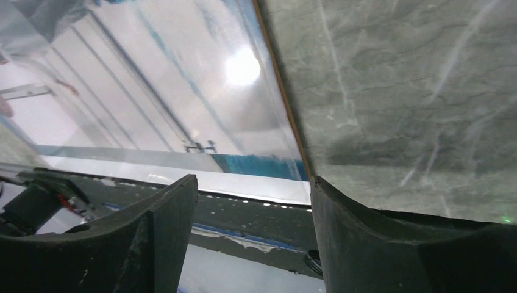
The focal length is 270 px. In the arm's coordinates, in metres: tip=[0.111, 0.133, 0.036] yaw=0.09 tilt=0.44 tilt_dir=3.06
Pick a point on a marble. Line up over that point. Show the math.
Marble: at (399, 66)
Going straight down, the gripper lands at: (271, 148)
Offset right in the image ≈ 0.053 m
Offset up in the image ≈ 0.066 m
Image right, in the arm's axes = (cos(yaw), sin(yaw)) = (cos(0.09), sin(0.09)) = (0.996, 0.090)
Image up, in the arm's axes = (-sin(yaw), cos(yaw)) = (-0.090, 0.996)
Move = offset right × image right + offset up × image up = 0.053 × (0.996, 0.090) + 0.066 × (-0.090, 0.996) = (0.047, 0.071) m
New position = tip + move = (0.111, 0.133) + (0.047, 0.071) = (0.158, 0.204) m
Distance to move = √(0.047² + 0.071²) = 0.085 m
Lined up to begin with (within 0.02 m)? 0.085 ≥ 0.02, so no
